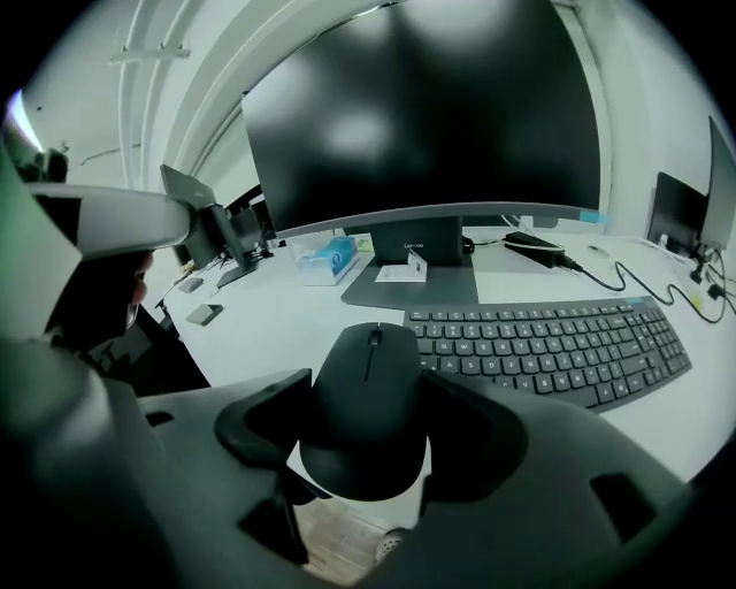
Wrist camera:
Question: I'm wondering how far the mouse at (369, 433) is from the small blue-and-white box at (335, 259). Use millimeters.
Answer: approx 308 mm

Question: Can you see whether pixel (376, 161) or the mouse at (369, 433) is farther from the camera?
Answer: That would be pixel (376, 161).

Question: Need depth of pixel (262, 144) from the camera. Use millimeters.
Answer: It's 237 mm away.

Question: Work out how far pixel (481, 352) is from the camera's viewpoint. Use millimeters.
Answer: 140 mm.

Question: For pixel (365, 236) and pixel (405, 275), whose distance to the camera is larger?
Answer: That's pixel (365, 236).

